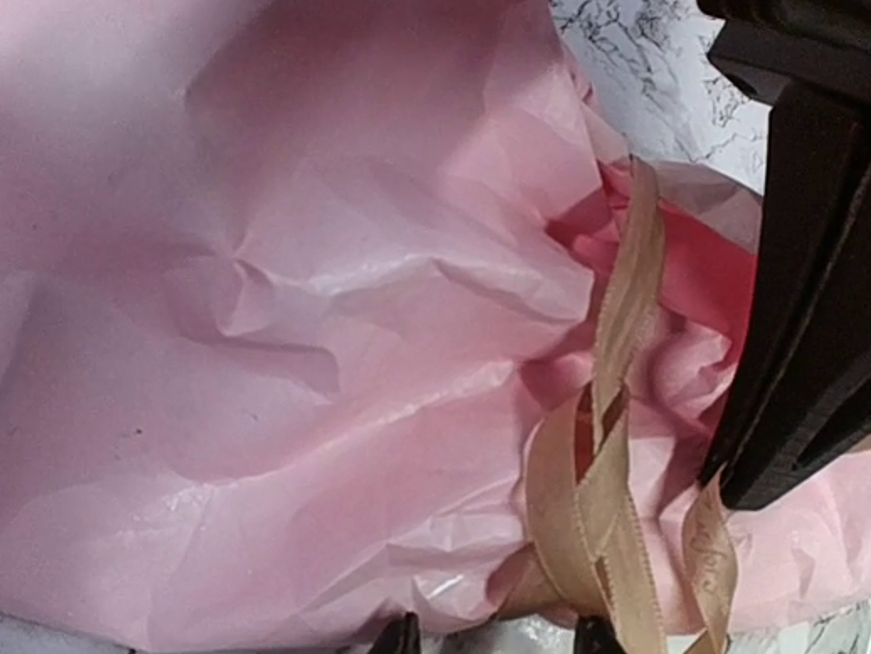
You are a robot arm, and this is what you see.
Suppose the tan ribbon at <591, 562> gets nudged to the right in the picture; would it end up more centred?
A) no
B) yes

A) no

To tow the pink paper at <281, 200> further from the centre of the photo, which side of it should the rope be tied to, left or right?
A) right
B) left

B) left

